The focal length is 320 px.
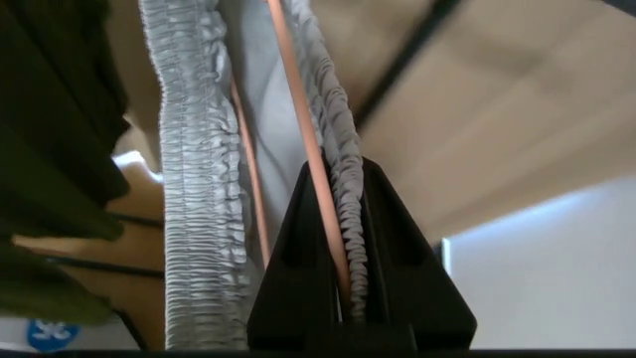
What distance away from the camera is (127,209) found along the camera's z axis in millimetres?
985

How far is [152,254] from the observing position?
3.238ft

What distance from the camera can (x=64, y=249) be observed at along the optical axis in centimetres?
90.7
